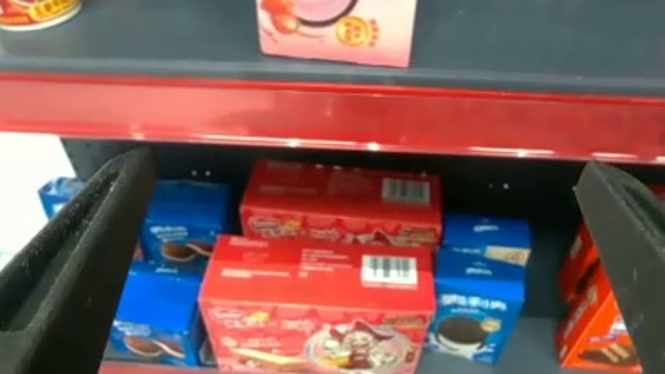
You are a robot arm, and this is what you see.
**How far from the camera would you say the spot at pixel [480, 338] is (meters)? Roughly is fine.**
0.63 m

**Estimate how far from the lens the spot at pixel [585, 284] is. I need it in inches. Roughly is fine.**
26 in

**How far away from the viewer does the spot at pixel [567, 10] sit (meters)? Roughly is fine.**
0.41 m

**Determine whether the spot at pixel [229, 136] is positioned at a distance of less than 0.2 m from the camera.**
nope

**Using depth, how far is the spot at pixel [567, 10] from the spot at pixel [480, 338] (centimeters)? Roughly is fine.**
38 cm

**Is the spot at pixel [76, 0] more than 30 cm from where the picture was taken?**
yep

